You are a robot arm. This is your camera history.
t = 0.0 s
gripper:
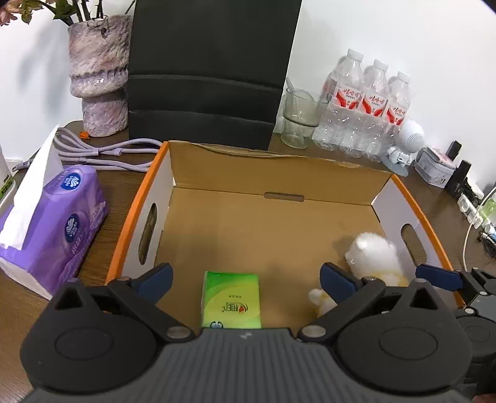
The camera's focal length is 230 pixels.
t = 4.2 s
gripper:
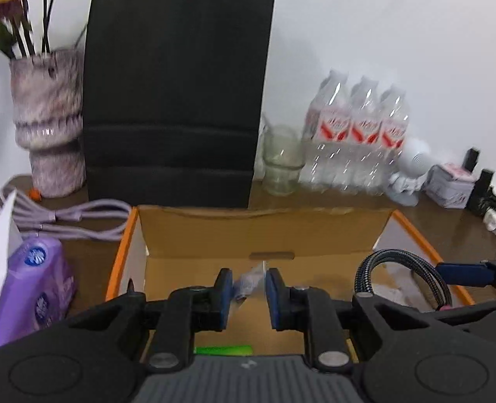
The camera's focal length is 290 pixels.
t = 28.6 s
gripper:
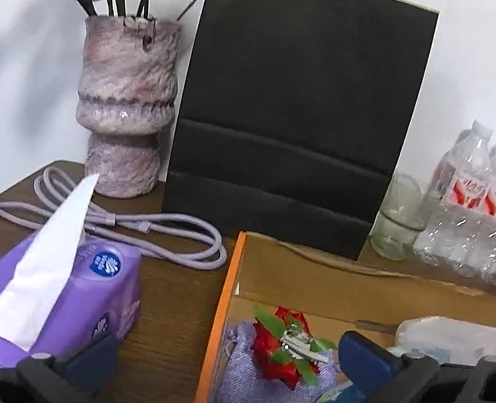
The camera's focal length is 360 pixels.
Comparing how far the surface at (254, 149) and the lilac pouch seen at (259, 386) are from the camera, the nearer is the lilac pouch seen at (259, 386).
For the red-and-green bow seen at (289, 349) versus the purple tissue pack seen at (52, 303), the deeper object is the red-and-green bow.
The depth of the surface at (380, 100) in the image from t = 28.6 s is 0.358 meters.
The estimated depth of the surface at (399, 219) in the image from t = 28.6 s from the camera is 0.478 meters.
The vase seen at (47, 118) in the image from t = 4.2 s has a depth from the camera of 0.334 meters.
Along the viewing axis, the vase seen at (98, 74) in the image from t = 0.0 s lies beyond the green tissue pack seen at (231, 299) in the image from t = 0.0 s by 0.099 meters.
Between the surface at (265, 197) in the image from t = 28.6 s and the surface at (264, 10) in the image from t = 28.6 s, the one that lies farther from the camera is the surface at (265, 197) in the image from t = 28.6 s.
